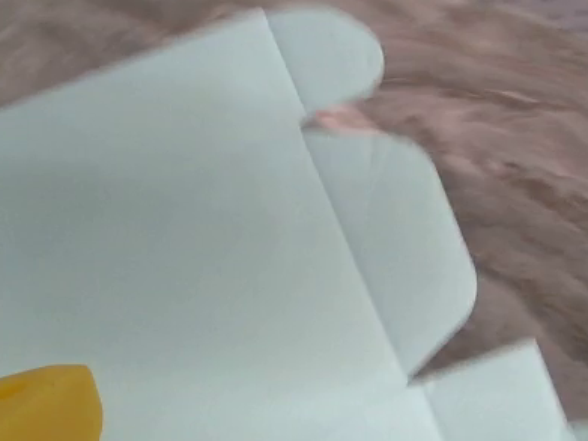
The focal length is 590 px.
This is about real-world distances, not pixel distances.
(1) How far is the spot at (361, 246) from the spot at (539, 136)?
Solution: Roughly 362mm in a straight line.
(2) how far behind the spot at (95, 410), depth-wise, is the spot at (491, 426)?
Solution: 119mm.
(3) Along the optical axis, what's the offset from the spot at (342, 76) to the spot at (539, 136)?
Solution: The gap is 301mm.
(4) From the camera, how far is the spot at (536, 148)?
Solution: Approximately 497mm.
